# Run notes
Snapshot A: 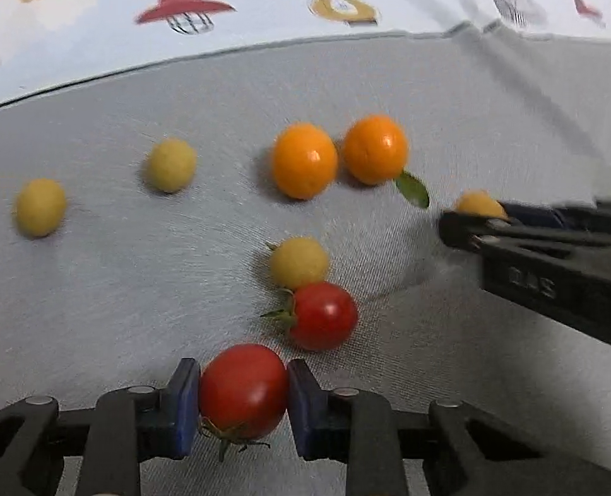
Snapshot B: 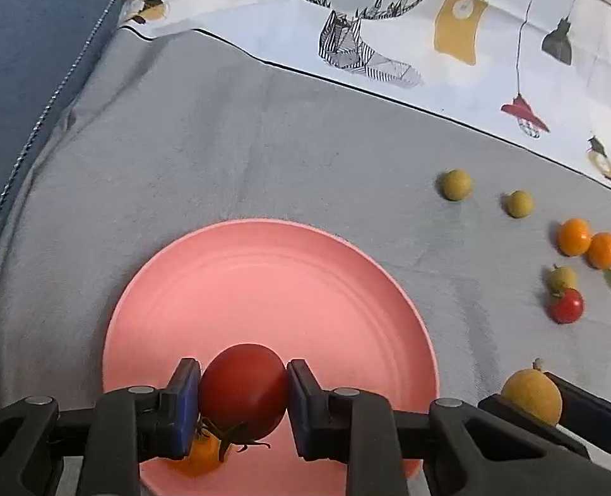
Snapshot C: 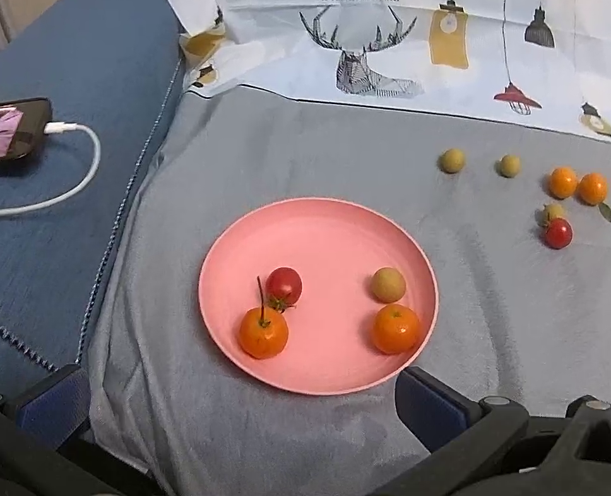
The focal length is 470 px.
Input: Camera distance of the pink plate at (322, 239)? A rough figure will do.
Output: Estimated at 0.44 m.
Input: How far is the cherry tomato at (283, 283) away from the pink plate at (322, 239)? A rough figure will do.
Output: I'd say 0.08 m.
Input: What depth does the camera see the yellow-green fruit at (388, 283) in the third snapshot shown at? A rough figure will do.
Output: 0.40 m.
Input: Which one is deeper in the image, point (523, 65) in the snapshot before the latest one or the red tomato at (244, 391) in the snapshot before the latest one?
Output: Point (523, 65) in the snapshot before the latest one is more distant.
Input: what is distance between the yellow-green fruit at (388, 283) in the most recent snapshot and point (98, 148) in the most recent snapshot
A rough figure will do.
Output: 0.26 m
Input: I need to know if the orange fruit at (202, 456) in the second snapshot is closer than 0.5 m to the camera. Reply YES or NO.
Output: YES.
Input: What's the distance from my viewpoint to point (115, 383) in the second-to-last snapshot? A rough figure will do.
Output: Close to 0.23 m.
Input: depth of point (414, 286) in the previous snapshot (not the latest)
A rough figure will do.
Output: About 0.35 m from the camera.
